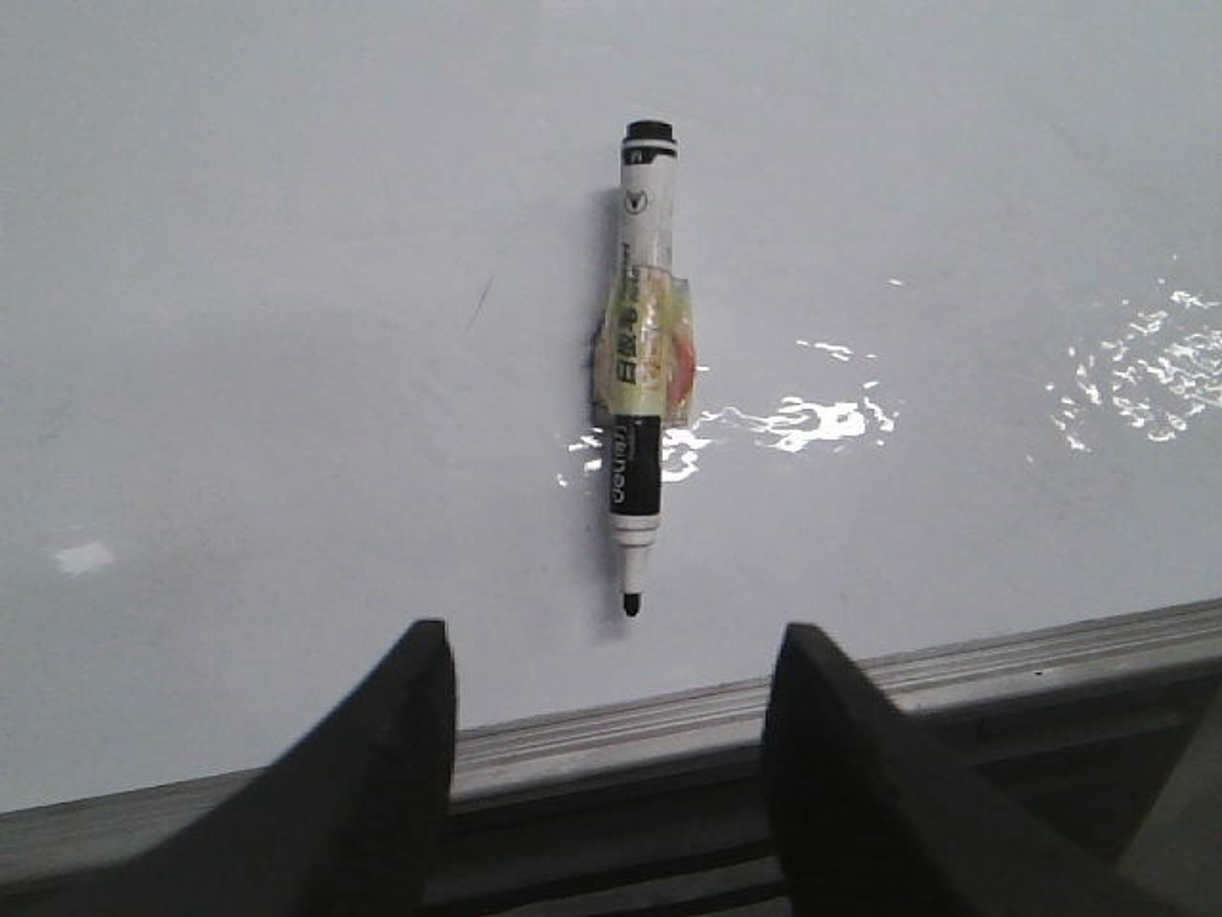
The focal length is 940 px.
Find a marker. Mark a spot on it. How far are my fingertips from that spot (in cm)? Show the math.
Where the fingertips would meet: pixel (609, 688), depth: about 11.6 cm
Marker: pixel (640, 383), depth: about 24.2 cm
Forward = object depth - fingertip depth = 24.2 - 11.6 = 12.6 cm
Right of the fingertips: about 0.8 cm
Down from the fingertips: about -4.3 cm
Straight-line distance = sqrt(forward^2 + right^2 + down^2) = sqrt(12.6^2 + 0.8^2 + (-4.3)^2) = 13.3 cm
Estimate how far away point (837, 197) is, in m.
0.278
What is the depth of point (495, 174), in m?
0.263
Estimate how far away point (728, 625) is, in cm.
28.0
